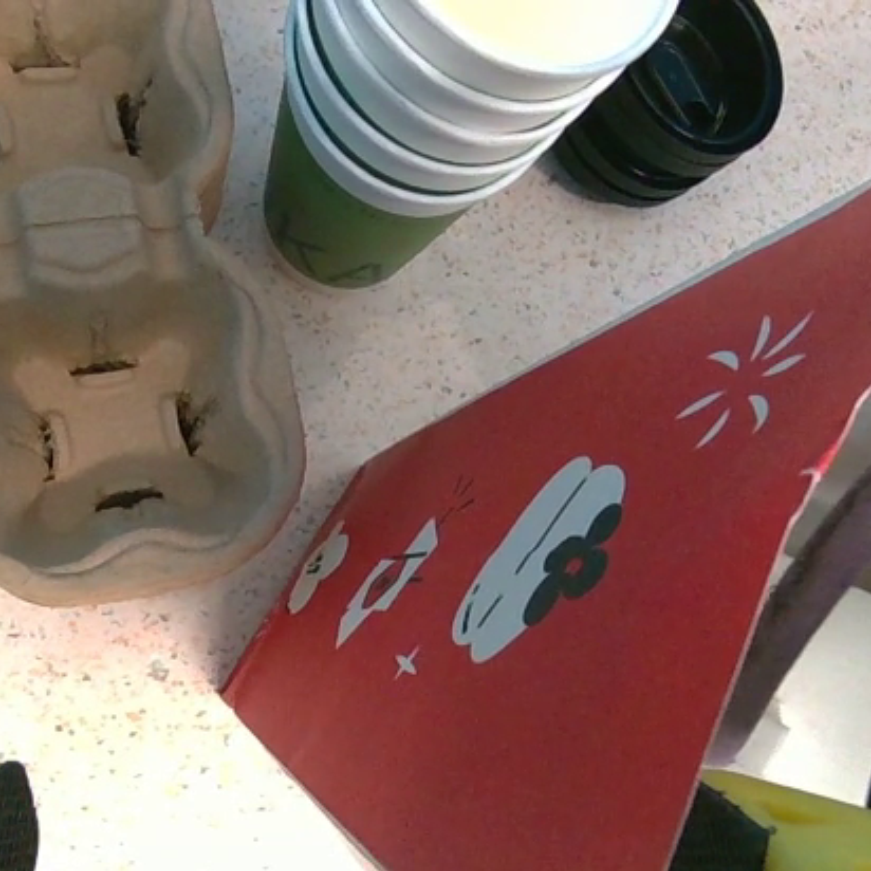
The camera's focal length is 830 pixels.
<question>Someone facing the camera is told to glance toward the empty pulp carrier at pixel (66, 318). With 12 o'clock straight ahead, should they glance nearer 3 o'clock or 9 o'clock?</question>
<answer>3 o'clock</answer>
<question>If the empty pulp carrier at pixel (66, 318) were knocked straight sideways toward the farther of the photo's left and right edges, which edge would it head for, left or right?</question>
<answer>right</answer>
